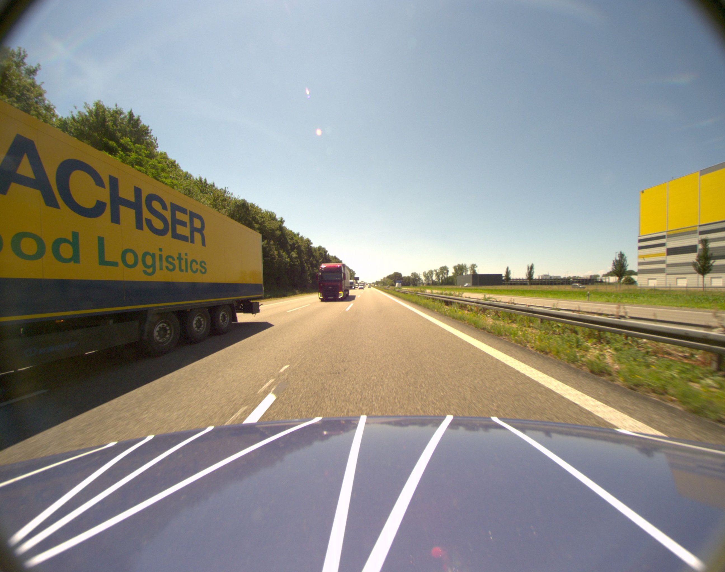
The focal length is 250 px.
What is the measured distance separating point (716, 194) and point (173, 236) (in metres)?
99.9

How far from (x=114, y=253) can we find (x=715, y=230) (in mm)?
99348

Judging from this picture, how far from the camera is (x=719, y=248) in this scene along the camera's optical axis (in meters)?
56.4

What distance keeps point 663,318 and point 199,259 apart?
65.8 ft

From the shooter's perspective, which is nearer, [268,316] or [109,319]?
[109,319]

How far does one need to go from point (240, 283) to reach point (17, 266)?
241 inches

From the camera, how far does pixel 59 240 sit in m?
3.86

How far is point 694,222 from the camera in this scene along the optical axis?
60.9 meters

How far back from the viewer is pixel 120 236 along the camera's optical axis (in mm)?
4809

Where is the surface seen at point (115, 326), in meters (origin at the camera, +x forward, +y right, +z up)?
(5.59, -5.44, -0.82)

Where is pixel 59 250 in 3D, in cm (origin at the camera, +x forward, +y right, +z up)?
(385, -460, 58)

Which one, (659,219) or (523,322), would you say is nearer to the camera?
(523,322)

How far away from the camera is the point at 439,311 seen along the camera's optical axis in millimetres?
13901

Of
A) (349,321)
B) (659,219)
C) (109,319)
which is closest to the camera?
(109,319)

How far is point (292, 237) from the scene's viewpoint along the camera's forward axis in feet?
197

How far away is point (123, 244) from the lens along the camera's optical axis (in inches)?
193

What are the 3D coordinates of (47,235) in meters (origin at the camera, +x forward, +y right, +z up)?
(3.71, -4.61, 0.77)

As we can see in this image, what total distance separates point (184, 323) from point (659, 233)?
10508cm

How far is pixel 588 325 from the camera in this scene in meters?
5.75

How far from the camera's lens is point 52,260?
3754 mm

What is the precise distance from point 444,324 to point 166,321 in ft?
29.1

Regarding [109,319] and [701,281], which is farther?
[701,281]

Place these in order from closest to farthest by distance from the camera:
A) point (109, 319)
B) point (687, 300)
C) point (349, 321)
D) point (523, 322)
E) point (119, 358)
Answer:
1. point (109, 319)
2. point (119, 358)
3. point (523, 322)
4. point (349, 321)
5. point (687, 300)
